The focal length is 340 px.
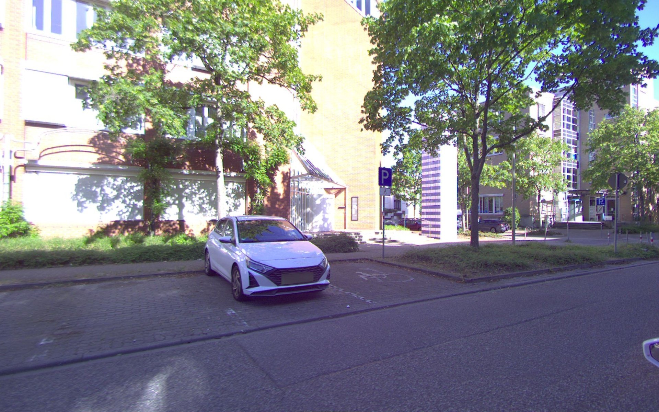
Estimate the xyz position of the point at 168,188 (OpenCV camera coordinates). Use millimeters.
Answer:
(-7623, -903, 15691)

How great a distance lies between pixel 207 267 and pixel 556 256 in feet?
33.7

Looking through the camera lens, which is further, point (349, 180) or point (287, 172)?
point (349, 180)

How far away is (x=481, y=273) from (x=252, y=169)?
11479mm

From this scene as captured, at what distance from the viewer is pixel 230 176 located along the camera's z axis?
670 inches

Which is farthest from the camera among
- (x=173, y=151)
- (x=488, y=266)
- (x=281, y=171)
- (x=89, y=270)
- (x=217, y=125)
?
(x=281, y=171)

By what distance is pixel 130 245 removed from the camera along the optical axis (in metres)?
10.8

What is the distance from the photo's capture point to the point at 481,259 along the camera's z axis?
9278 mm

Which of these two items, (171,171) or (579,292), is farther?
(171,171)

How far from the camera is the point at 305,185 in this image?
2202cm

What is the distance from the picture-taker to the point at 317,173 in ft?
58.7

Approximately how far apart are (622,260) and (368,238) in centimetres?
1135

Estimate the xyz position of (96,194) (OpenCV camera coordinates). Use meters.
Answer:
(-9.98, -0.55, 14.30)

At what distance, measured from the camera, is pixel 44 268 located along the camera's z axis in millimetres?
8494

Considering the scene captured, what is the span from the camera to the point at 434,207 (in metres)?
22.8

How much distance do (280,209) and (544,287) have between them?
13243 millimetres

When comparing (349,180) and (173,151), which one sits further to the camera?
(349,180)

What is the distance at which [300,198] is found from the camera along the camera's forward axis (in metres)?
20.8

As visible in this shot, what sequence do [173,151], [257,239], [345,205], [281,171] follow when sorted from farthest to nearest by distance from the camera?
[345,205] → [281,171] → [173,151] → [257,239]

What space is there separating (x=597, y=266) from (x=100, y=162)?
1847 cm

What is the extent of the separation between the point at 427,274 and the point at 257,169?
421 inches

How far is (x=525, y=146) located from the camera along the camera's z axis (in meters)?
32.0

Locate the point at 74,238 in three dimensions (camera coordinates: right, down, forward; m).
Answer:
(-9.66, 1.07, 12.69)
